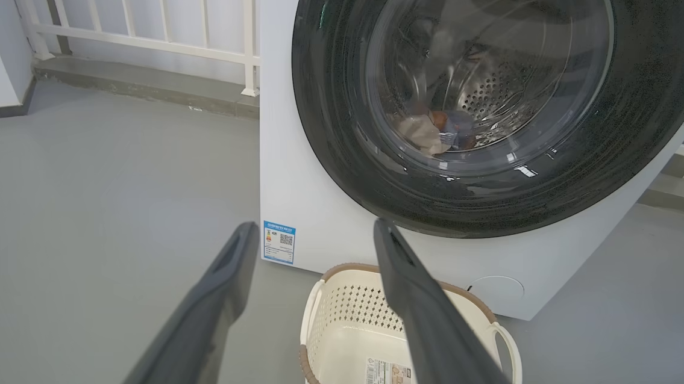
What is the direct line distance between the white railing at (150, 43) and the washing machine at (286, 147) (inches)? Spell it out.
thirty-nine inches
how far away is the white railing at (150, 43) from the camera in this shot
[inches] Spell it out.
forty inches
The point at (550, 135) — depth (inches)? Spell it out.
sixteen inches
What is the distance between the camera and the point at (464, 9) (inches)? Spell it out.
fourteen inches
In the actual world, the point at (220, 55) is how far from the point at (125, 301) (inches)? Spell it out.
thirty-five inches
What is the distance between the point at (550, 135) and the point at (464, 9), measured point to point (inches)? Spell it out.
eight inches
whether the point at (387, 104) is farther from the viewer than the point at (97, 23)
no
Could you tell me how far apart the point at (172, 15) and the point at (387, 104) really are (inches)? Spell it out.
forty inches
